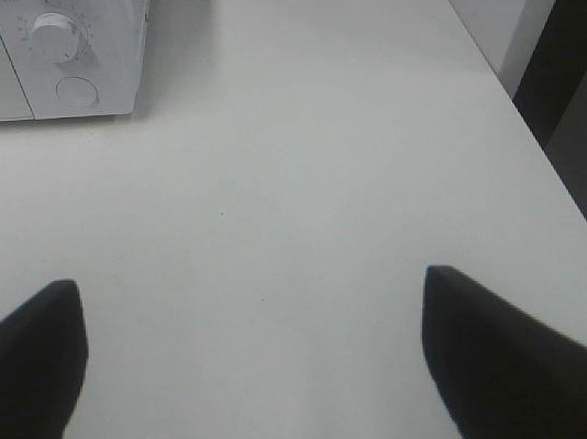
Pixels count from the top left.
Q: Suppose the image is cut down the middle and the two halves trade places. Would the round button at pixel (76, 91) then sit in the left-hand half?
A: no
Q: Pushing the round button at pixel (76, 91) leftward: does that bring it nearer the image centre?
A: no
